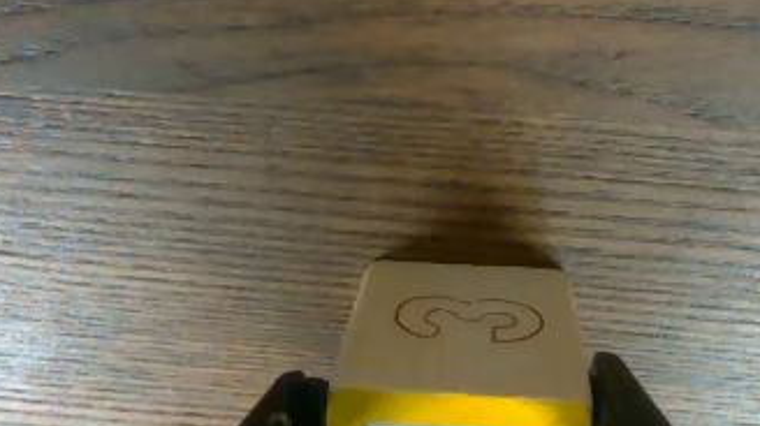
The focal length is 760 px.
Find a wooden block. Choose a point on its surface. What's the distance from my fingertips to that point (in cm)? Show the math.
Where the fingertips would meet: pixel (424, 412), depth ~ 9.5 cm
Wooden block: pixel (459, 401), depth ~ 8.1 cm
Ahead = object depth - fingertip depth = 8.1 - 9.5 = -1.4 cm
Right of the fingertips ~ 0.4 cm
Down from the fingertips ~ -0.6 cm
Total distance = sqrt(ahead**2 + right**2 + down**2) = sqrt((-1.4)**2 + 0.4**2 + (-0.6)**2) = 1.6 cm
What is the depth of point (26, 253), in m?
0.12
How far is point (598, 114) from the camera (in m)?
0.10
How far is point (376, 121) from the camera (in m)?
0.10
